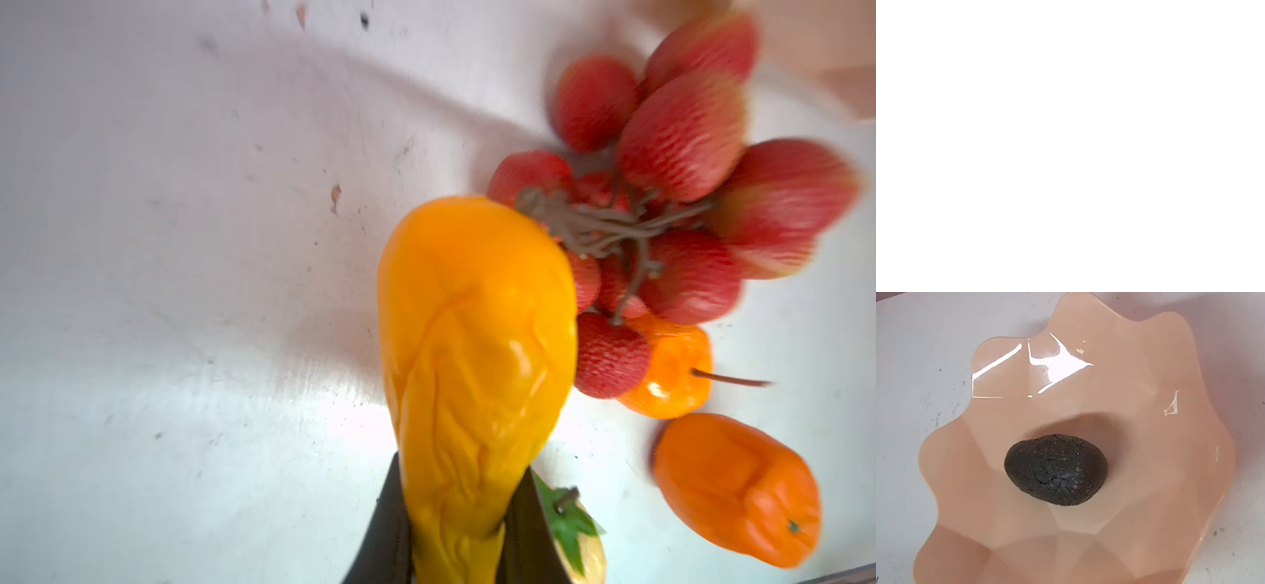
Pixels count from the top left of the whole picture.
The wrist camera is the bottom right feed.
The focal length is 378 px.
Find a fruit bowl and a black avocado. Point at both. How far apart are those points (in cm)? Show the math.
Fruit bowl: at (1116, 374), depth ≈ 31.5 cm
Black avocado: at (1055, 469), depth ≈ 27.6 cm
Difference across the image ≈ 8.2 cm
Depth difference = 31.5 − 27.6 = 3.9 cm
Distance = √(difference across the image² + depth difference²) = √(8.2² + 3.9²) = 9.1 cm
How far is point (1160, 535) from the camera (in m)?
0.248
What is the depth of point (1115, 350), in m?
0.307
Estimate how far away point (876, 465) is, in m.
0.462
